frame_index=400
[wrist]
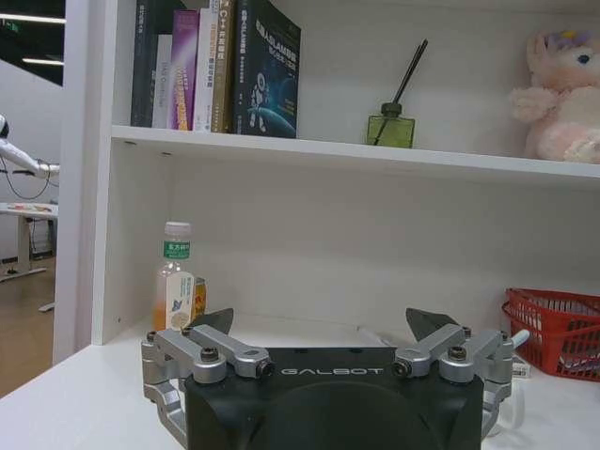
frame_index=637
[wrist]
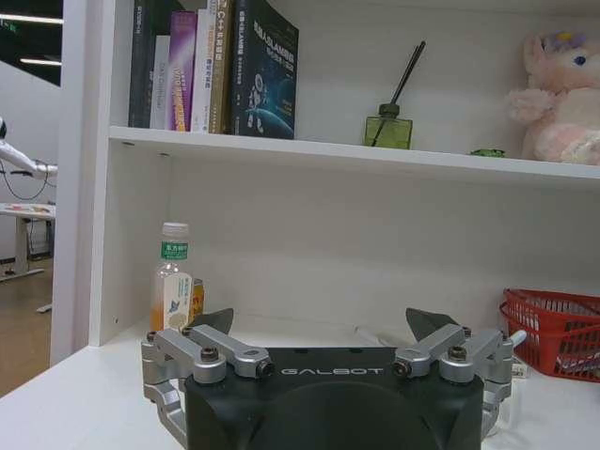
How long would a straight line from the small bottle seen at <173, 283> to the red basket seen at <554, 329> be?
0.612 m

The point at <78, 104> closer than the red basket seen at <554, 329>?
no

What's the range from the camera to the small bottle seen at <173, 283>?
0.569 m

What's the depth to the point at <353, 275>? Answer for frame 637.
0.773 m

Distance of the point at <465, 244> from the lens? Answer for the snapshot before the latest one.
0.754 m

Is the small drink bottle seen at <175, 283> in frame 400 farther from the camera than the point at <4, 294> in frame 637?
no

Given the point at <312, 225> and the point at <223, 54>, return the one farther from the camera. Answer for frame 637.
the point at <312, 225>

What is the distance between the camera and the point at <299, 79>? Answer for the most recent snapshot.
0.752 m

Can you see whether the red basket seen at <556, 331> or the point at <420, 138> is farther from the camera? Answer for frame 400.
the point at <420, 138>

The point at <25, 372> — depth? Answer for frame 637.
1.851 m

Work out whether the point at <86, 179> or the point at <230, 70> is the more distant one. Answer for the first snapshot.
the point at <86, 179>

